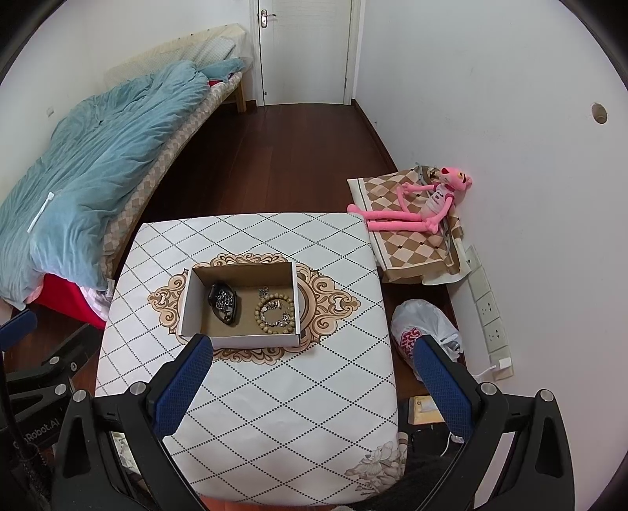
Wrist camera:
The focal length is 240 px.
- I'd like the distance from the camera to point [182, 366].
- 3.1 inches
- closer one? point [176, 419] / point [349, 131]
- point [176, 419]
- What is the distance between the camera and point [301, 160]?
- 56.1 inches
- Which of the two, point [210, 280] or point [271, 158], is further from the camera?
- point [271, 158]
- What is the distance between the camera and point [279, 473]?
- 10.4 inches
- Point [176, 419] to point [349, 131], how far?
- 78.9 inches
